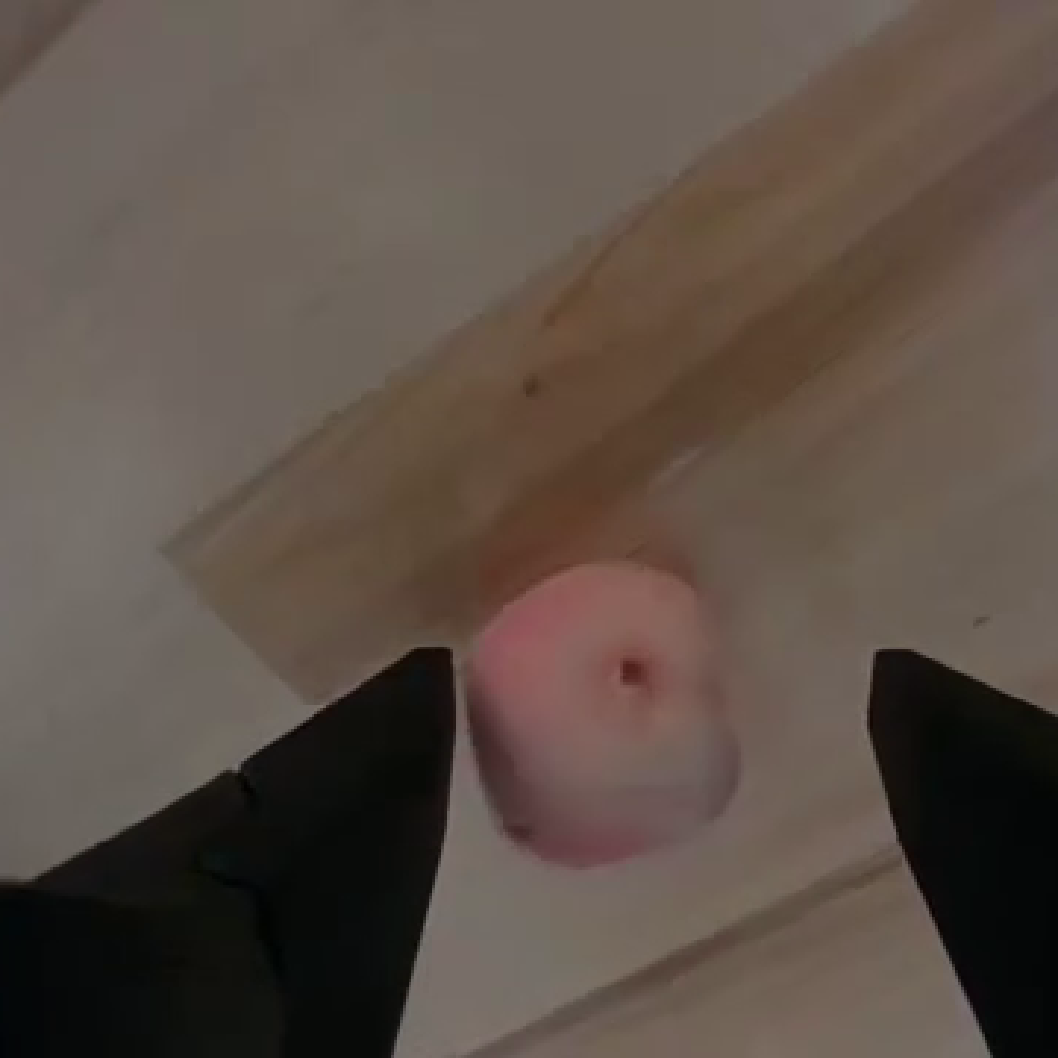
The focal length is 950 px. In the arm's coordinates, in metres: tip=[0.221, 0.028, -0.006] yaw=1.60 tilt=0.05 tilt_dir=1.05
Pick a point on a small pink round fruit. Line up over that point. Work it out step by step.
Small pink round fruit: pixel (595, 680)
Going straight down, the gripper lands at: (667, 703)
Error right in the picture ≈ -0.009 m
Error up in the picture ≈ 0.010 m
Picture right, in the arm's axes = (cos(yaw), sin(yaw)) = (cos(1.60), sin(1.60)) = (-0.029, 1.000)
Picture up, in the arm's axes = (-sin(yaw), cos(yaw)) = (-1.000, -0.029)
Move = error right × picture right + error up × picture up = -0.009 × (-0.029, 1.000) + 0.010 × (-1.000, -0.029) = (-0.010, -0.009) m
New position = tip + move = (0.221, 0.028) + (-0.010, -0.009) = (0.211, 0.019) m
Length of the move = √((-0.010)² + (-0.009)²) = 0.013 m
Lined up before the move (within 0.02 m)? 0.013 < 0.02, so yes
